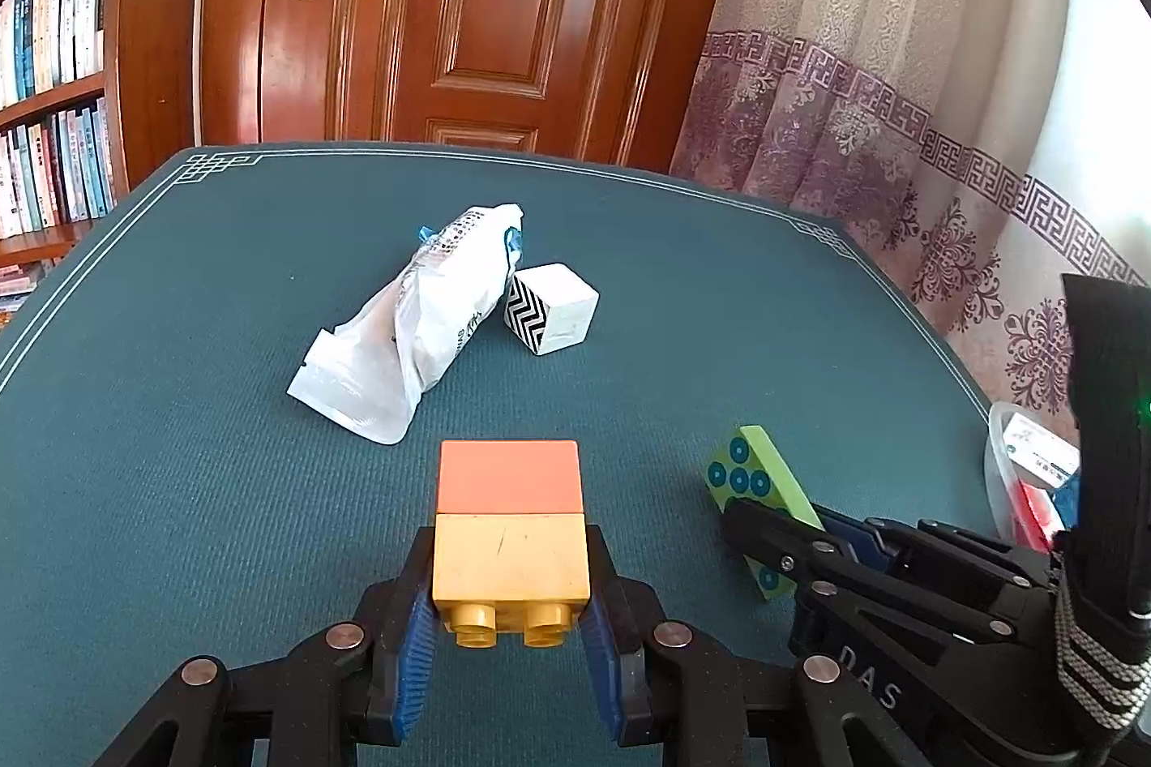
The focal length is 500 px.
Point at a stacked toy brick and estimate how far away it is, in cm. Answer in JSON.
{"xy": [511, 530], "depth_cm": 10.1}
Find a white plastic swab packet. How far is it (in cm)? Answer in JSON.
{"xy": [421, 311], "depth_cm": 17.6}
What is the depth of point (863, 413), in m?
0.256
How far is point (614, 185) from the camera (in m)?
0.424
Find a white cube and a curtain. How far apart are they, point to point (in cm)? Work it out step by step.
White cube: at (555, 317), depth ≈ 22.3 cm
Curtain: at (875, 84), depth ≈ 36.6 cm
Offset across the image ≈ 51.7 cm
Depth offset = 36.6 - 22.3 = 14.3 cm
Total distance = √(offset across the image² + depth offset²) = √(51.7² + 14.3²) = 53.6 cm
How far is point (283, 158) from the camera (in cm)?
37.8
